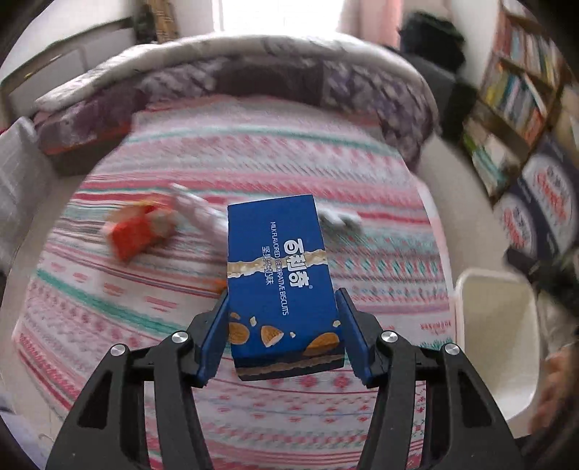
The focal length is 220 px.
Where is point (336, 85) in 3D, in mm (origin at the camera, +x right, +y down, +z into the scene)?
(117, -351, 412)

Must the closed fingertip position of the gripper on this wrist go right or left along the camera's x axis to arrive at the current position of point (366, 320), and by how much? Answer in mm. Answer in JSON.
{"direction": "right", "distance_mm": 36}

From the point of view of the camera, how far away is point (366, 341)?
76 mm

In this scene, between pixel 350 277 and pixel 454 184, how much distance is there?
874 millimetres

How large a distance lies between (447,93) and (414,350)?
1.328 meters

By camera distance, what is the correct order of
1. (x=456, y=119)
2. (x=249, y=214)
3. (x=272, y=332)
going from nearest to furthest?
(x=272, y=332) → (x=249, y=214) → (x=456, y=119)

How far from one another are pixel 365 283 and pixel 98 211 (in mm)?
386

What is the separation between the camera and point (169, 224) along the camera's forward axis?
0.219 m

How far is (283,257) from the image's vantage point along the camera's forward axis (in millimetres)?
119

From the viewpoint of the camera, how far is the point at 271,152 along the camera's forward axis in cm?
31.7

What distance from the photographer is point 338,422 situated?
0.139 meters

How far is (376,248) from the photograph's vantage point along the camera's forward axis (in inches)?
9.19

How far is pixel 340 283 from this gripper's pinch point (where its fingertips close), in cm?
9.8

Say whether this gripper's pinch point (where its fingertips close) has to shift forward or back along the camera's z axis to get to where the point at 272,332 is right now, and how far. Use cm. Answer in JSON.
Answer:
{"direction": "back", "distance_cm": 3.1}

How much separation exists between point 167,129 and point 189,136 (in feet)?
0.262

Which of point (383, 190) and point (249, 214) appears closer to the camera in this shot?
point (249, 214)

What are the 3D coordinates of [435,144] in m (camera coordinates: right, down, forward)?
(0.793, -0.499, 0.898)

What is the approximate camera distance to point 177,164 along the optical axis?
12.00 inches

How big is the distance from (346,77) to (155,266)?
20.80 inches

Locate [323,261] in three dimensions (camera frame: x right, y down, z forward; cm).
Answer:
(2.0, 1.1, 11.7)

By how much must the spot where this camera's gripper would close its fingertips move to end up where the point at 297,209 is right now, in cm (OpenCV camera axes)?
(0.7, -5.2, 0.1)

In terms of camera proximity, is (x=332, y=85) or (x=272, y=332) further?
(x=332, y=85)

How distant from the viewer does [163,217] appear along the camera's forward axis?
0.211 meters

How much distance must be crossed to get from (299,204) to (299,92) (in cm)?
43.1

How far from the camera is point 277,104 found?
0.420 m

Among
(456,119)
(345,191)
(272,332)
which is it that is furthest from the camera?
(456,119)

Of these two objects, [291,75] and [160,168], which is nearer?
[160,168]
